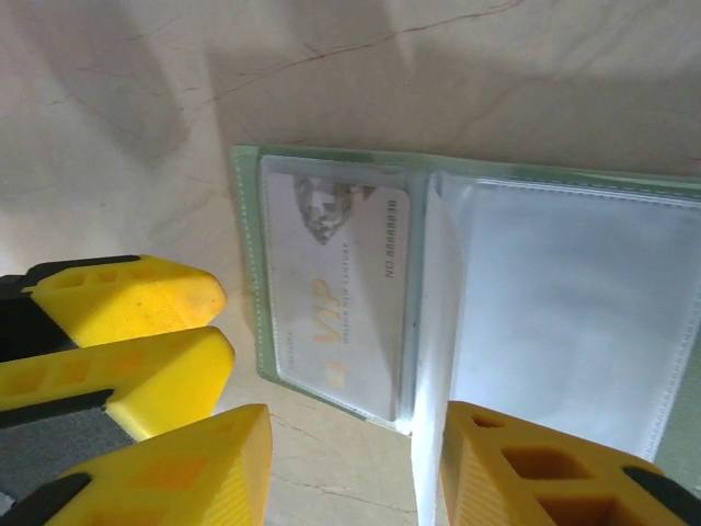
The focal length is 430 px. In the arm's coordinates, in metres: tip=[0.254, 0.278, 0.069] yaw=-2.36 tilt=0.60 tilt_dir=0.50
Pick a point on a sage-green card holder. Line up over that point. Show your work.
Sage-green card holder: at (531, 293)
Spot straight below the gripper: (437, 341)
Offset right in the picture ≈ 0.025 m
Offset up in the picture ≈ 0.019 m
Picture right, in the arm's axes = (cos(yaw), sin(yaw)) = (cos(-2.36), sin(-2.36)) = (-0.710, -0.704)
Picture up, in the arm's axes = (-sin(yaw), cos(yaw)) = (0.704, -0.710)
Move = offset right × picture right + offset up × picture up = 0.025 × (-0.710, -0.704) + 0.019 × (0.704, -0.710) = (-0.004, -0.031) m
New position = tip + move = (0.254, 0.278) + (-0.004, -0.031) = (0.250, 0.247) m
Distance to move = √((-0.004)² + (-0.031)²) = 0.031 m
Lined up to begin with (within 0.02 m)? 0.031 ≥ 0.02, so no
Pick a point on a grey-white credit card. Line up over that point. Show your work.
Grey-white credit card: at (336, 236)
Spot straight below the gripper: (437, 341)
Offset right in the picture ≈ -0.036 m
Offset up in the picture ≈ 0.027 m
Picture right, in the arm's axes = (cos(yaw), sin(yaw)) = (cos(-2.36), sin(-2.36)) = (-0.710, -0.704)
Picture up, in the arm's axes = (-sin(yaw), cos(yaw)) = (0.704, -0.710)
Move = offset right × picture right + offset up × picture up = -0.036 × (-0.710, -0.704) + 0.027 × (0.704, -0.710) = (0.045, 0.006) m
New position = tip + move = (0.254, 0.278) + (0.045, 0.006) = (0.299, 0.284) m
Distance to move = √(0.045² + 0.006²) = 0.045 m
Lined up to begin with (within 0.02 m)? 0.045 ≥ 0.02, so no
